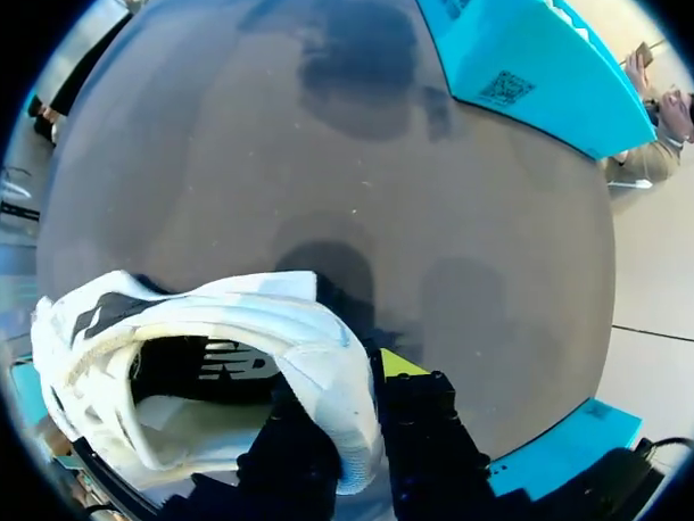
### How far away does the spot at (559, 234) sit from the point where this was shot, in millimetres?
182 millimetres.

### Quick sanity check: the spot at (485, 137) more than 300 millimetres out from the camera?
No.

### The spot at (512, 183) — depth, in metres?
0.176 metres.

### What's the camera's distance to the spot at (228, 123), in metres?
0.156 metres.

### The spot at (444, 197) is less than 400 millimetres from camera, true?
Yes.

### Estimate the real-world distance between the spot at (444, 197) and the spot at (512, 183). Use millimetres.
82 millimetres.

